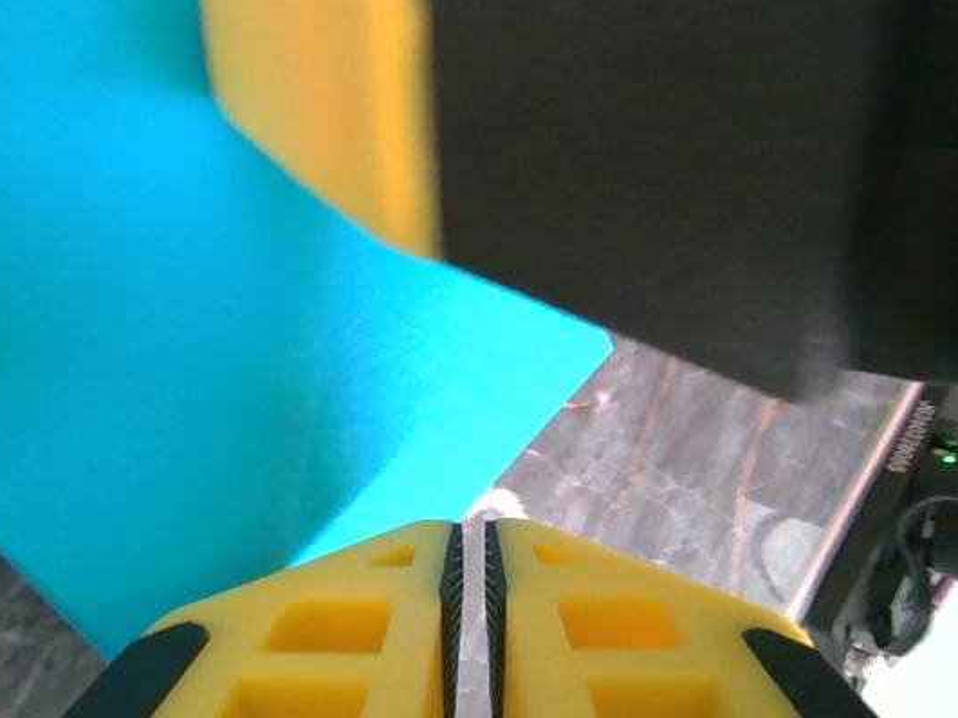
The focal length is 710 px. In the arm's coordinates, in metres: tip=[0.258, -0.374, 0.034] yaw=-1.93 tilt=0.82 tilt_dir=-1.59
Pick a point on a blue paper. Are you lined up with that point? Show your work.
Blue paper: pixel (174, 383)
Where the gripper would land if it went straight down: (376, 496)
Gap right in the image ≈ -0.028 m
Gap up in the image ≈ 0.025 m
Image right, in the arm's axes = (cos(yaw), sin(yaw)) = (cos(-1.93), sin(-1.93)) = (-0.352, -0.936)
Image up, in the arm's axes = (-sin(yaw), cos(yaw)) = (0.936, -0.352)
Move = gap right × image right + gap up × image up = -0.028 × (-0.352, -0.936) + 0.025 × (0.936, -0.352) = (0.033, 0.017) m
Target = tip + move = (0.258, -0.374) + (0.033, 0.017) = (0.291, -0.357) m
Distance to move = √(0.033² + 0.017²) = 0.037 m
Lined up (within 0.02 m)? 0.037 ≥ 0.02, so no
